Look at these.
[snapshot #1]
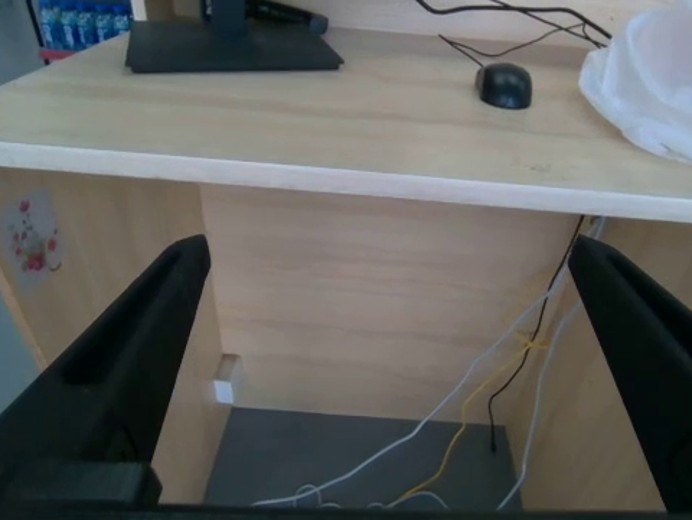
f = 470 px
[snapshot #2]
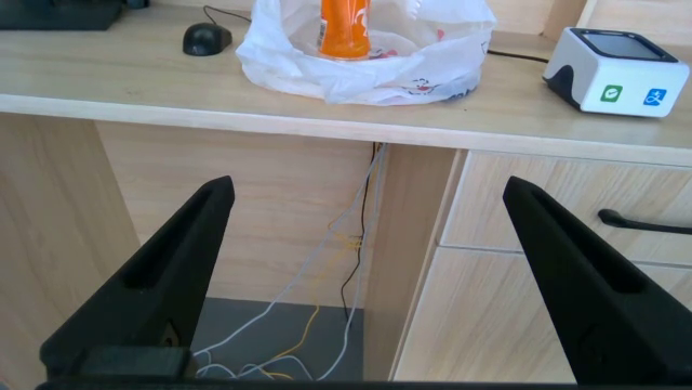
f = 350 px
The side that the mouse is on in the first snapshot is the right.
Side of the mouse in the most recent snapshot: left.
